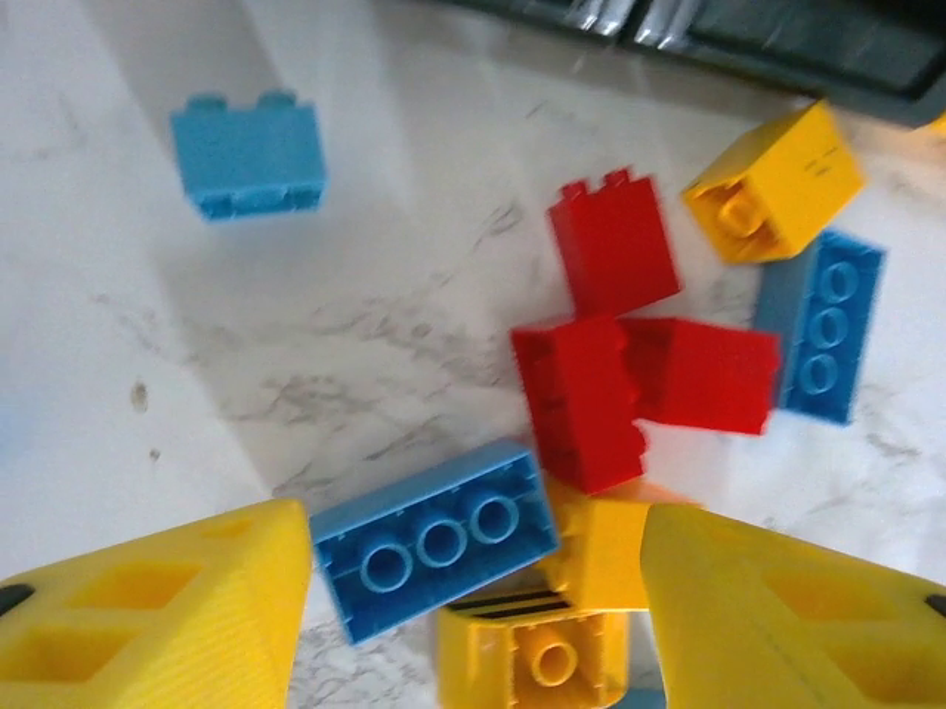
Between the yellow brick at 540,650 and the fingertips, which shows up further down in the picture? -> the yellow brick at 540,650
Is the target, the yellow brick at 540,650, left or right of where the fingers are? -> right
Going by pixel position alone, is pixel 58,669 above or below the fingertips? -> below
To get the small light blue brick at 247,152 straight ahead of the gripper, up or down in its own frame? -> up
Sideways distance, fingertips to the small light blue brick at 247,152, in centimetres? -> left 5
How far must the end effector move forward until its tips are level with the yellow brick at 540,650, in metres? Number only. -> 0.04
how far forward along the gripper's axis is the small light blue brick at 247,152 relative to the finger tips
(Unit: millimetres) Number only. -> 66
